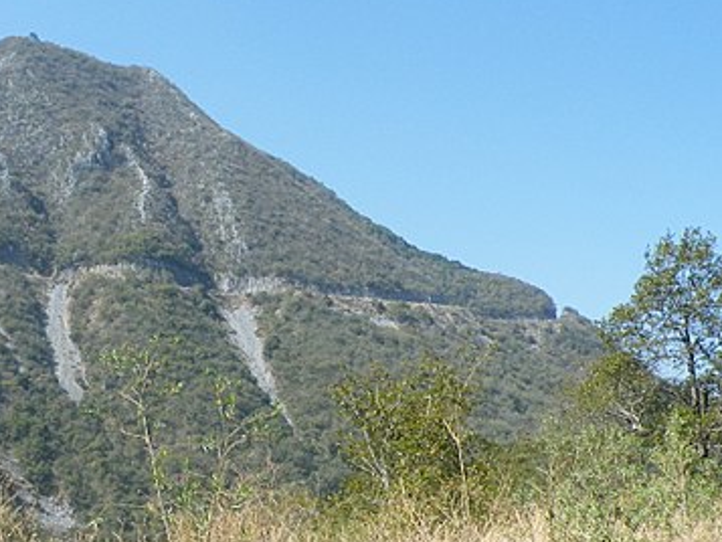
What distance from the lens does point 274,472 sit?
719cm

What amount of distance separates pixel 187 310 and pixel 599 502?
7135cm

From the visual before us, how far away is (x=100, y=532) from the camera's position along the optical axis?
598cm

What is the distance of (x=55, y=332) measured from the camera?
7557 centimetres

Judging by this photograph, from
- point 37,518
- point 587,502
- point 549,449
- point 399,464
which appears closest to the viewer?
point 37,518

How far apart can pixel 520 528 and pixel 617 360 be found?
811 inches

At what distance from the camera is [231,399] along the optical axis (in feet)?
24.9

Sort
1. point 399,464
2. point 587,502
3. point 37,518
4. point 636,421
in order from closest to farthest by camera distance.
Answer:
point 37,518 < point 587,502 < point 399,464 < point 636,421

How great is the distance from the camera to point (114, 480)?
28.5 meters

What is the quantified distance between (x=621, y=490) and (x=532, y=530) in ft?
4.01

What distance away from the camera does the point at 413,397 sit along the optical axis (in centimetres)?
1938

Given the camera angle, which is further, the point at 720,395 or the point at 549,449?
the point at 720,395

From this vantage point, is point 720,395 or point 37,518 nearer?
point 37,518

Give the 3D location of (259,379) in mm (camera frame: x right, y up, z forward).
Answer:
(-7549, -8092, 72740)

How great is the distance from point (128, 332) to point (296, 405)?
53.0 feet

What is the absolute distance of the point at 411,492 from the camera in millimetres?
10009

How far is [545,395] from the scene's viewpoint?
76800 mm

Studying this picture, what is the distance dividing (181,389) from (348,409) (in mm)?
13670

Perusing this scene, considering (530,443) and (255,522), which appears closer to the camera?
(255,522)

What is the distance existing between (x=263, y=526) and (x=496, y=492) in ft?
16.5

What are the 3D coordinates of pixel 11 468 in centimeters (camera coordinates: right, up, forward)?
(-1717, -970, 4688)

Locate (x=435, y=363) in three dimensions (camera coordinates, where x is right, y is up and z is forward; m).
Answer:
(1.45, -1.84, 19.61)

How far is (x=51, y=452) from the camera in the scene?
4943cm
